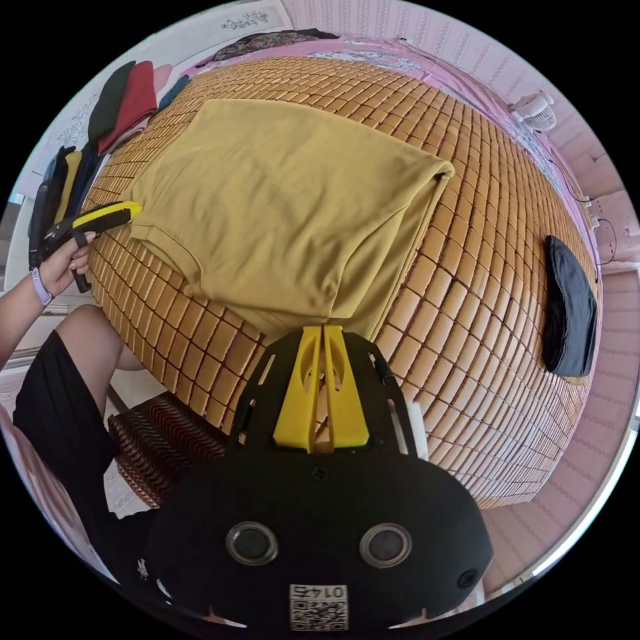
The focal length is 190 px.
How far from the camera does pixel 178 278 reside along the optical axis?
0.191m

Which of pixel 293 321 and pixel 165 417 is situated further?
pixel 165 417

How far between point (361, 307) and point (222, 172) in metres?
0.269

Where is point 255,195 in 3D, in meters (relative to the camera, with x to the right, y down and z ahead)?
(-0.082, -0.160, 0.189)

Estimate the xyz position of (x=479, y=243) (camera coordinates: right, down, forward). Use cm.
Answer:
(20.7, -10.9, 17.9)

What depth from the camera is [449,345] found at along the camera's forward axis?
0.183 meters

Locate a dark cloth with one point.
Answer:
(571, 313)

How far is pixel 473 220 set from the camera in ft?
0.586

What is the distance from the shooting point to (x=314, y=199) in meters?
0.186

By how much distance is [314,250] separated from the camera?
7.20 inches

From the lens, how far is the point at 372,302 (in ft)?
0.597

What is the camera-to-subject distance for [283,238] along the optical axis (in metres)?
0.188

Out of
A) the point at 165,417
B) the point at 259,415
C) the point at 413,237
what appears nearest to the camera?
the point at 259,415

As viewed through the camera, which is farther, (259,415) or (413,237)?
(413,237)

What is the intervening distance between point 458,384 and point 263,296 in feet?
0.806

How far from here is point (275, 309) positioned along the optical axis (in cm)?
17.9

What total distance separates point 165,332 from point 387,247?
11.20 inches

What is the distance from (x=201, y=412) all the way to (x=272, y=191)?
0.287 metres
